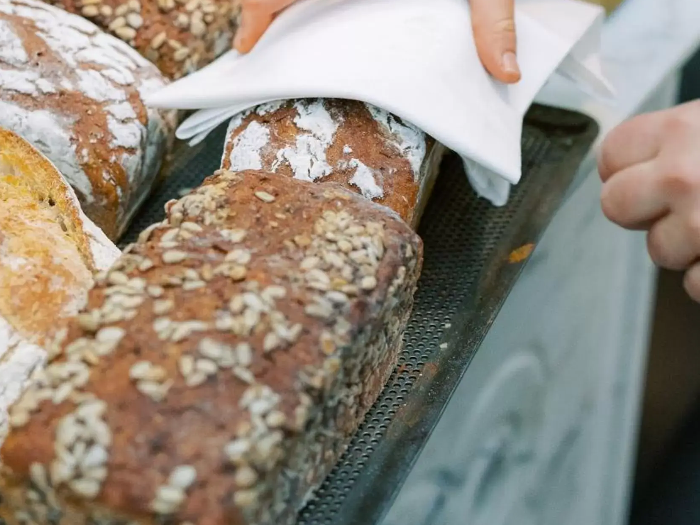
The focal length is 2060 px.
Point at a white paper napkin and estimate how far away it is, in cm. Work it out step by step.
Location: (404, 67)
Edges: (146, 98), (599, 63)
Span in the image = sqrt((599 - 146)^2 + (98 - 63)^2) = 454 px
Physical span: about 26.1 cm
Distance = focal length * physical span / span in the image = 2060 * 26.1 / 454 = 118.4 cm
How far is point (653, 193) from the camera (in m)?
1.136
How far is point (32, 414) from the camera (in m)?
0.960
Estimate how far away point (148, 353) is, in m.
0.974
